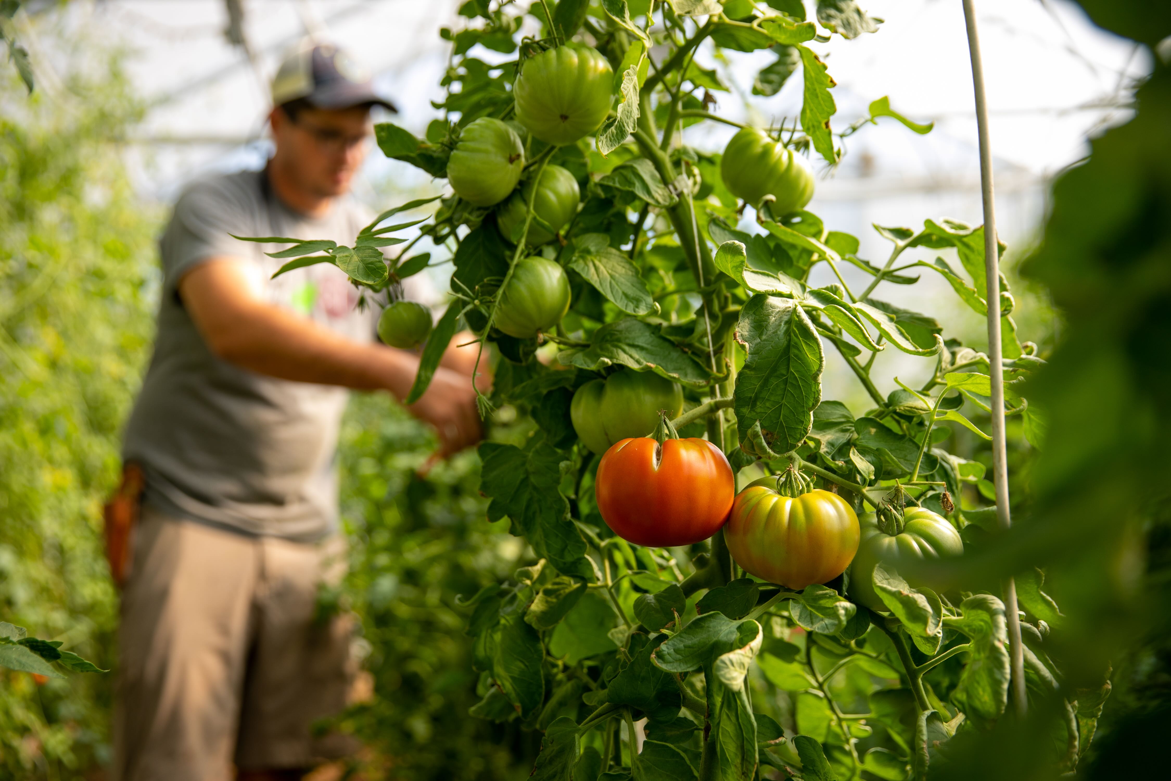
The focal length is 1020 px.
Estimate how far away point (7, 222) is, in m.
2.30
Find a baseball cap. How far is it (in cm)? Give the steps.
Location: (324, 79)
Opposite edges: (277, 70), (397, 109)
Size in pixels = √((397 - 277)² + (109 - 70)²) = 126 px
Real size ≈ 22.3 cm
Depth = focal length · real size / size in pixels = 1020 · 22.3 / 126 = 180.5 cm
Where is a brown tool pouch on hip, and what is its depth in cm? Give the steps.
Location: (123, 521)
Opposite edges: (115, 584), (131, 461)
Size in pixels = √((131 - 115)² + (584 - 461)²) = 124 px
Real size ≈ 20.4 cm
Depth = focal length · real size / size in pixels = 1020 · 20.4 / 124 = 167.8 cm
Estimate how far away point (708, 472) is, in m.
0.74
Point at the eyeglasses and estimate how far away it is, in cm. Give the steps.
Location: (331, 137)
Opposite edges: (291, 120), (361, 144)
Size in pixels = √((361 - 291)² + (144 - 120)²) = 74 px
Real size ≈ 13.2 cm
Depth = focal length · real size / size in pixels = 1020 · 13.2 / 74 = 181.9 cm
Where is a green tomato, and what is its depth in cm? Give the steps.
Location: (899, 550)
Opposite edges: (850, 581), (947, 521)
Size in pixels = √((947 - 850)² + (581 - 521)²) = 114 px
Real size ≈ 8.1 cm
Depth = focal length · real size / size in pixels = 1020 · 8.1 / 114 = 72.5 cm
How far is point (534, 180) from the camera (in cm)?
79.8
